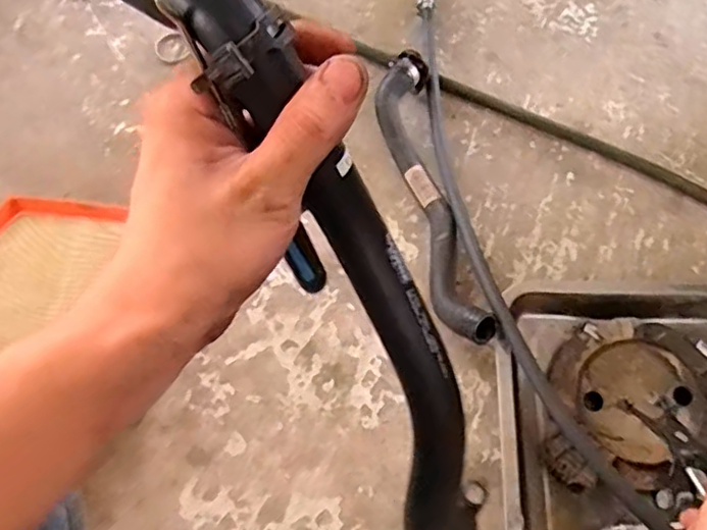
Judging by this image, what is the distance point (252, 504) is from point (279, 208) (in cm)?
45.2

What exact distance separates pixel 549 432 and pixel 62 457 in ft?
1.620

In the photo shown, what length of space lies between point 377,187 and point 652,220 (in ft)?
1.021

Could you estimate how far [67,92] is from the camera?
2.682ft

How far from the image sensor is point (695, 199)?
0.733 m

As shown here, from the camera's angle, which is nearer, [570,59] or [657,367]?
[657,367]

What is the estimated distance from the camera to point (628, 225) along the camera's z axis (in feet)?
2.383

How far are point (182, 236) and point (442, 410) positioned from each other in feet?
0.473

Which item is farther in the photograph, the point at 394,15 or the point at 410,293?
the point at 394,15

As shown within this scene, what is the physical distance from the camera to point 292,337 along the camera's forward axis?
674 mm

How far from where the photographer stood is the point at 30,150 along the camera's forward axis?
0.786 metres

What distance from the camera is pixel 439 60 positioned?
2.704 ft

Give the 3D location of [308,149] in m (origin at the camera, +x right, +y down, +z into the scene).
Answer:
(-0.016, -0.041, 0.226)

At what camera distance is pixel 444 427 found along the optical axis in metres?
0.299

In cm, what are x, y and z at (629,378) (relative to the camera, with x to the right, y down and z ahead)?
(26.9, 11.1, 62.8)

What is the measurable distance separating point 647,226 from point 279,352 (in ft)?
1.414

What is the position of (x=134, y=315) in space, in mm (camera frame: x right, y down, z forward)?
(-76, 18, 225)

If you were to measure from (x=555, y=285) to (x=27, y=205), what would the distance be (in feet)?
1.853

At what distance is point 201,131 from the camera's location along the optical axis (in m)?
0.233

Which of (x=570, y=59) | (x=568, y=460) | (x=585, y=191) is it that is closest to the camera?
(x=568, y=460)

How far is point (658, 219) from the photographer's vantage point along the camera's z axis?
72.7 cm

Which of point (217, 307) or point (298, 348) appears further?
point (298, 348)

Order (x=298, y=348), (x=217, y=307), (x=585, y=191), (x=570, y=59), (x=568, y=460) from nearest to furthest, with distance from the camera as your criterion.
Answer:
(x=217, y=307) → (x=568, y=460) → (x=298, y=348) → (x=585, y=191) → (x=570, y=59)
